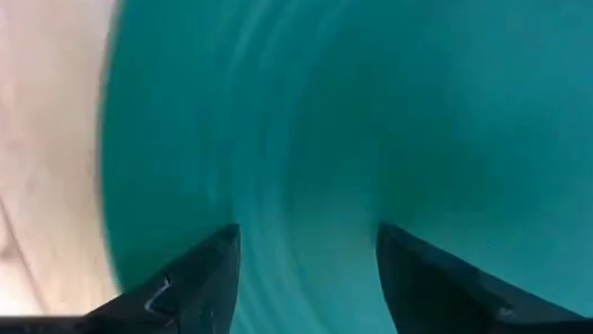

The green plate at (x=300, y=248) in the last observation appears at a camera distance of 11.4 cm.
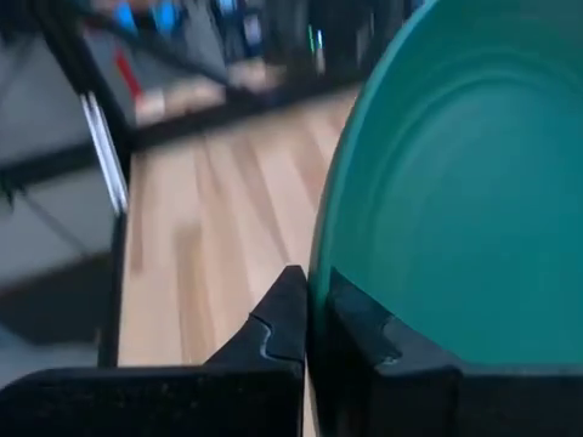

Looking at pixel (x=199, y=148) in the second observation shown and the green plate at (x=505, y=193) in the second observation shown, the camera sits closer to the green plate at (x=505, y=193) in the second observation shown.
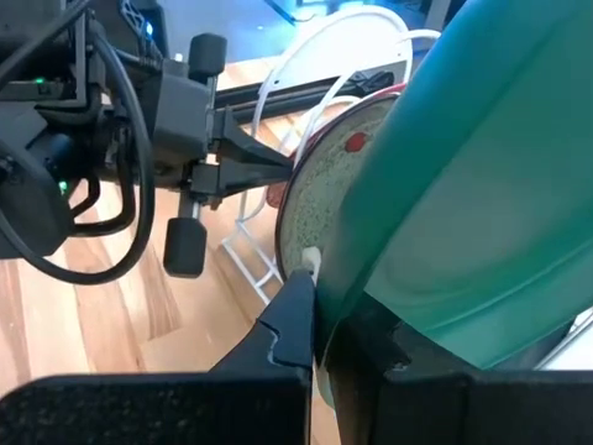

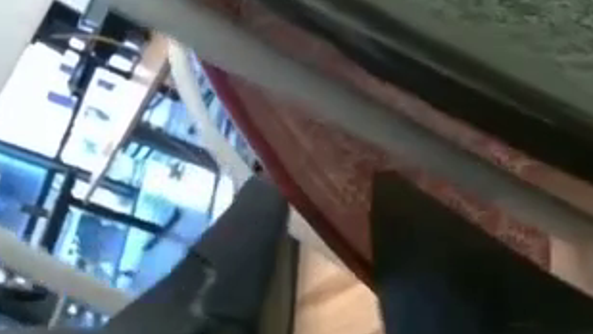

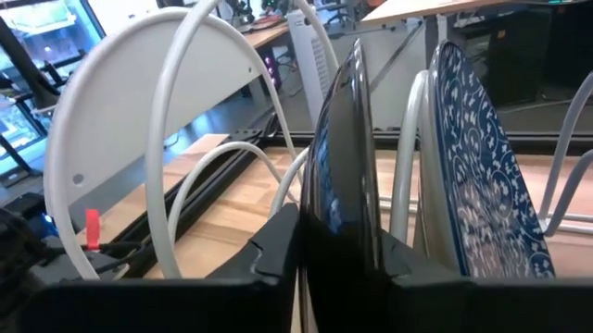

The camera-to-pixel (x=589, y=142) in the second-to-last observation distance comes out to 8.1 cm.
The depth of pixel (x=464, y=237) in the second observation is 14.0 cm.
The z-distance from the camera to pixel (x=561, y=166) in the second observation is 15.4 cm.
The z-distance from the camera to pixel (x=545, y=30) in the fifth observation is 175.2 cm.
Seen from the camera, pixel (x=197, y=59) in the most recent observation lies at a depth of 17.8 cm.
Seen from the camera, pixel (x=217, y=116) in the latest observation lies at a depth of 334.9 cm.
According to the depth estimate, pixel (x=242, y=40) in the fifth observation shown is 20.8 cm from the camera.
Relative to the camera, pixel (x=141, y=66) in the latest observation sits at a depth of 14.6 cm.
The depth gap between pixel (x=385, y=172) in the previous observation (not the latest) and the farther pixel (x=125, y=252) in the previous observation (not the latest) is 436.7 cm.
